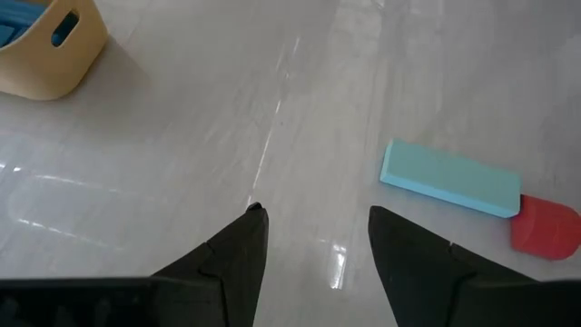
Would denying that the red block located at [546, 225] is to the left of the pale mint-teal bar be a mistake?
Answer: No
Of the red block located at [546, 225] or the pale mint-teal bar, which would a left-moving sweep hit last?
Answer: The pale mint-teal bar
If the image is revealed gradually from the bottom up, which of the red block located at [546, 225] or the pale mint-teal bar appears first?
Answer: The red block
